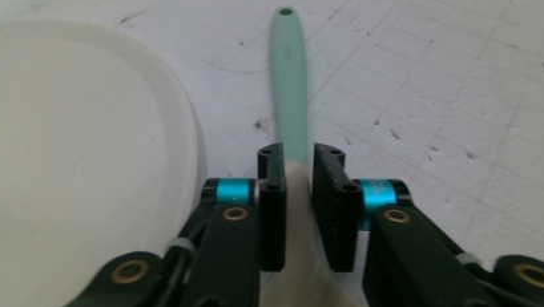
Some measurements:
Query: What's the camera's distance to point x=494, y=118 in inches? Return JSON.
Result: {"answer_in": 5.0}
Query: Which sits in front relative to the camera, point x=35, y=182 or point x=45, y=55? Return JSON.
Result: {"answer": "point x=35, y=182"}
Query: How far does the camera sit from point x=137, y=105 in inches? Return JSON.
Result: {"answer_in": 4.9}
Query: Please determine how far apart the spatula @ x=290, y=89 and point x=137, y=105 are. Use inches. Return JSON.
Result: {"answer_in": 2.7}
